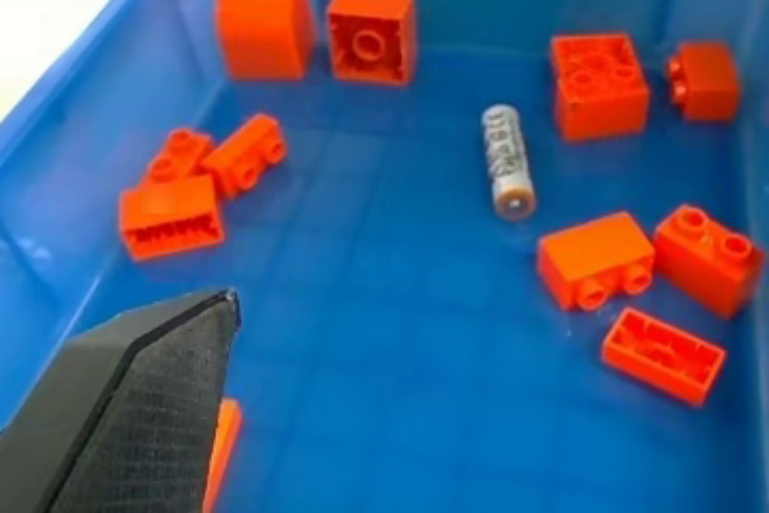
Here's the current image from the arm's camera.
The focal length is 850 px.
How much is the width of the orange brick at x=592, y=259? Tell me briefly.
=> The real-world width of the orange brick at x=592, y=259 is close to 22 mm.
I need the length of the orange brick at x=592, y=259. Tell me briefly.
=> The estimate for the length of the orange brick at x=592, y=259 is 32 mm.
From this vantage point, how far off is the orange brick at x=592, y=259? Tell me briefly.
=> The range from the camera to the orange brick at x=592, y=259 is 246 mm.
